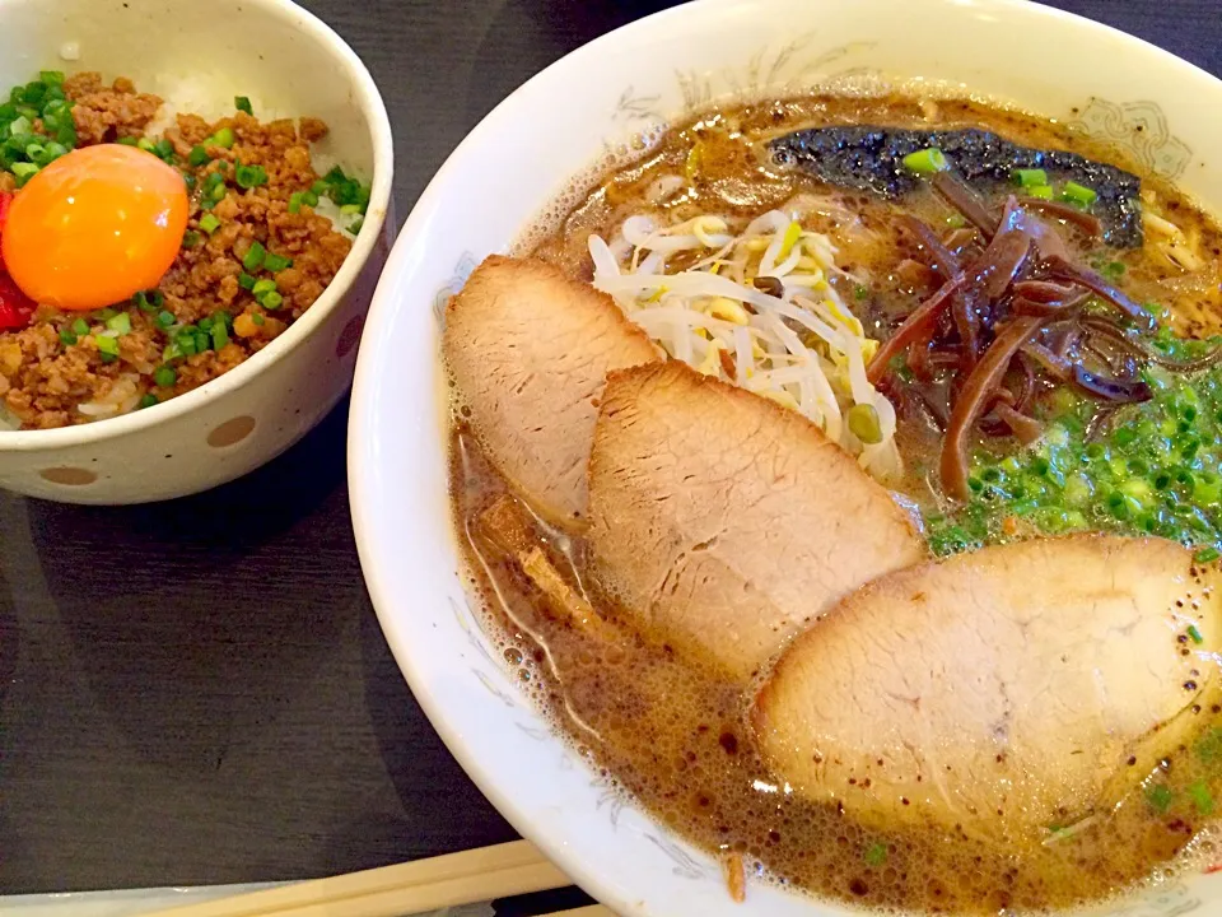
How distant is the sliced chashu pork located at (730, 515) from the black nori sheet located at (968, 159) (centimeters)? approximately 11.2 centimeters
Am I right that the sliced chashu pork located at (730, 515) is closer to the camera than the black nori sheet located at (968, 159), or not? yes
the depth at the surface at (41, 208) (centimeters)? approximately 26.7 centimeters
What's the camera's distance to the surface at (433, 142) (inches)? approximately 13.2 inches
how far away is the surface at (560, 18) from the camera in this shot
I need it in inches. approximately 14.0 inches
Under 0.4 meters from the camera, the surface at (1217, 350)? yes
